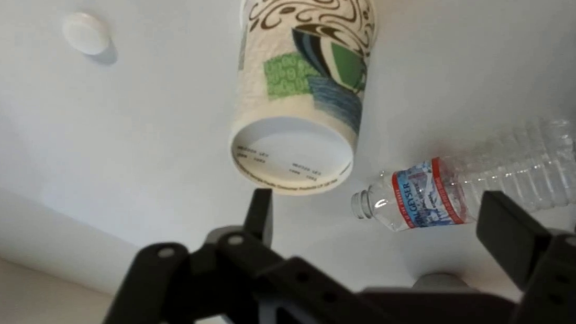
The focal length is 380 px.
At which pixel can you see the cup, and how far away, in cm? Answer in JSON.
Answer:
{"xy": [300, 67], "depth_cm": 17.1}

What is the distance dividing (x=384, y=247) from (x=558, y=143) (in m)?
0.25

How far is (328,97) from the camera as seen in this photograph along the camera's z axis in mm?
166

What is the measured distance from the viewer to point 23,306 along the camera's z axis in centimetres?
62.3

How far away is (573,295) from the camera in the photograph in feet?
0.27

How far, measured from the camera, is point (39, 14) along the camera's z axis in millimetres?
267

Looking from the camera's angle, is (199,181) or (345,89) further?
(199,181)

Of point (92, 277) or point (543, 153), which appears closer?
point (543, 153)

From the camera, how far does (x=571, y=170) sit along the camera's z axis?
25.7 cm

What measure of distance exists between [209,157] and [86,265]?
0.39m

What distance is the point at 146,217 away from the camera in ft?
1.57

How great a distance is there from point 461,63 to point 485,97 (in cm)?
3.9

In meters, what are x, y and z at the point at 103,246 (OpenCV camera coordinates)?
(-0.262, 0.120, 0.559)

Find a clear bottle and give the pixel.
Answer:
(424, 195)

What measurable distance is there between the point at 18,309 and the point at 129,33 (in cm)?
56.5

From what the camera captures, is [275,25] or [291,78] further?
[275,25]

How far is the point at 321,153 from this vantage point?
18.1 cm

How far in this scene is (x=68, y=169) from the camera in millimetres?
414

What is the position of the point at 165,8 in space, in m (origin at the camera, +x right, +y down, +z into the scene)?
(-0.079, -0.100, 0.252)
